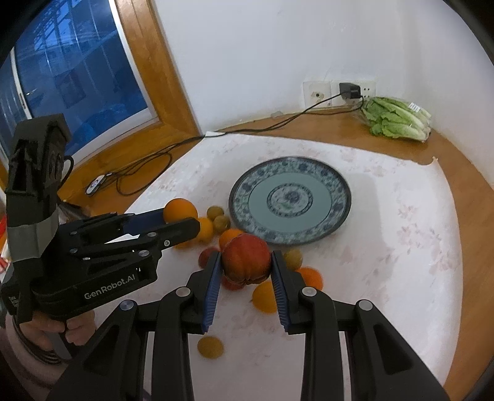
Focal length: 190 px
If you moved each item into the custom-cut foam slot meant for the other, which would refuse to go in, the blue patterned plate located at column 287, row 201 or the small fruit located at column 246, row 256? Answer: The blue patterned plate.
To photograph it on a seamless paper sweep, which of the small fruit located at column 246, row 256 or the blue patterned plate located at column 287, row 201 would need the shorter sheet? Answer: The small fruit.
